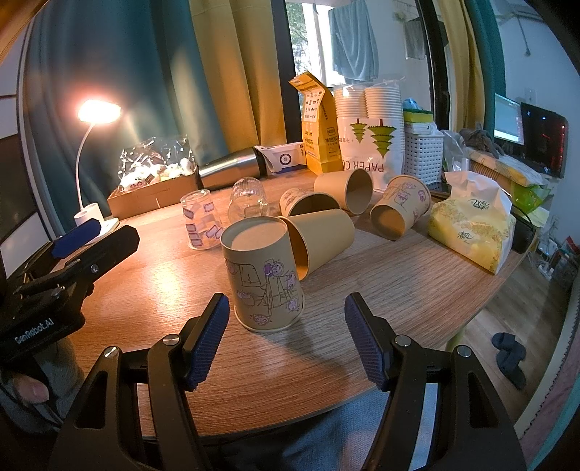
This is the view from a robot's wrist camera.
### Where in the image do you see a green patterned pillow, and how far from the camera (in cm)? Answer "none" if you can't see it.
none

